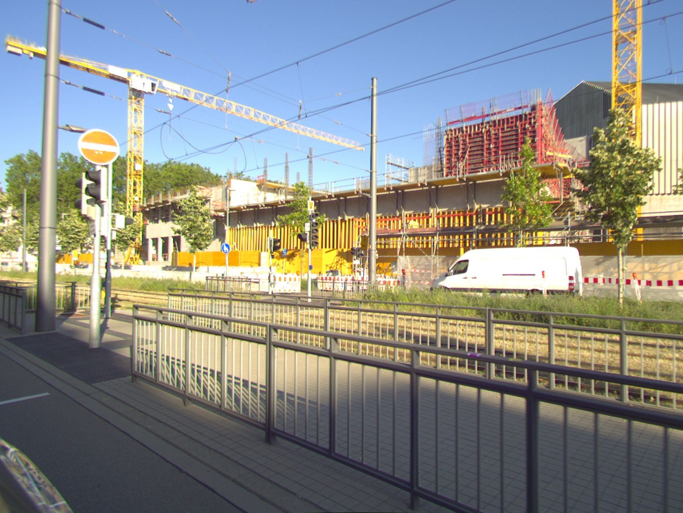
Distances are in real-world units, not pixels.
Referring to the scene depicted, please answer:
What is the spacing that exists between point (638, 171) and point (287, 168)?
117ft

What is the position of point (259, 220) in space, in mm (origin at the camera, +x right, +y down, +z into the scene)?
(-8803, -3754, 46362)

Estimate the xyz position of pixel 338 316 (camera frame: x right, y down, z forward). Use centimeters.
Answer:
(-8, 172, 1249)

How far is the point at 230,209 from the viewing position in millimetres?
49342

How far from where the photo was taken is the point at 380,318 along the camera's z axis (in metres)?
11.8

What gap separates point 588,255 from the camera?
16980mm

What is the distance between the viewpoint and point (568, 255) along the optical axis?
17.3 m

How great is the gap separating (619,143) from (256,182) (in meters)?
46.0

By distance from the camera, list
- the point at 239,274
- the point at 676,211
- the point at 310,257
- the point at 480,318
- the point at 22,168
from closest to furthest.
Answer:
1. the point at 480,318
2. the point at 676,211
3. the point at 239,274
4. the point at 310,257
5. the point at 22,168

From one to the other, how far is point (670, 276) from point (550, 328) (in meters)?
12.4

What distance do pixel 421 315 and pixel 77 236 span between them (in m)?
38.3

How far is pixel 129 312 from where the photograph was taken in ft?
40.7

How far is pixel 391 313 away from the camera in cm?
1332

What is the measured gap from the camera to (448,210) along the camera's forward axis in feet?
106

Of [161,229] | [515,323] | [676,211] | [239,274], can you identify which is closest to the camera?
[515,323]

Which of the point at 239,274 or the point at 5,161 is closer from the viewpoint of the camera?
the point at 239,274

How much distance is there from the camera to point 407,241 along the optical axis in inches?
1330

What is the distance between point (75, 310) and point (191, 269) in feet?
68.1

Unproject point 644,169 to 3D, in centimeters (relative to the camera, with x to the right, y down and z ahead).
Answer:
(847, -237, 1153)

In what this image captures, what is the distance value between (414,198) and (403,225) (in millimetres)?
5432

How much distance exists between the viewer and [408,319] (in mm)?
11918

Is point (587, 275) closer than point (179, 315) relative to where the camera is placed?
No

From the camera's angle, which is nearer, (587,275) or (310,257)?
(587,275)
